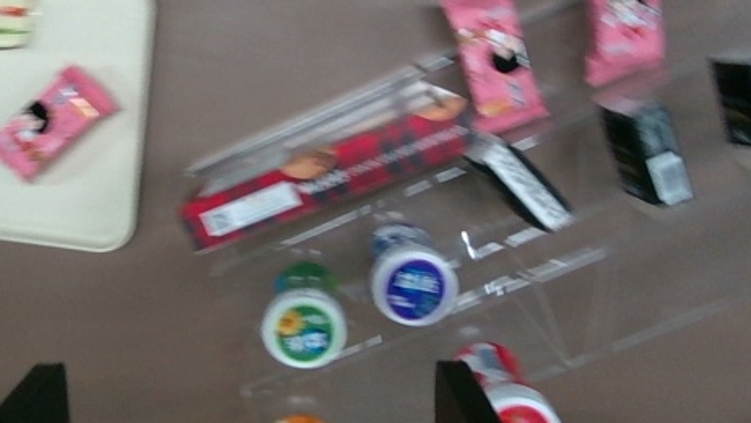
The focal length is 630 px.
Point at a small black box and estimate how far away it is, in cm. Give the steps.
Position in the image: (641, 135)
Endpoints: (630, 99), (662, 204)
Span in the image = √((662 - 630)² + (204 - 99)²) = 110 px
Real span ≈ 7.8 cm
Depth = focal length × real span / span in the image = 630 × 7.8 / 110 = 44.7 cm
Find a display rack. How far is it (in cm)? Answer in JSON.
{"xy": [569, 296], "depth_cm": 60.1}
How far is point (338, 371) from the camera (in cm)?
62.0
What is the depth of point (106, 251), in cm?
61.4
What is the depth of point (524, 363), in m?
0.612
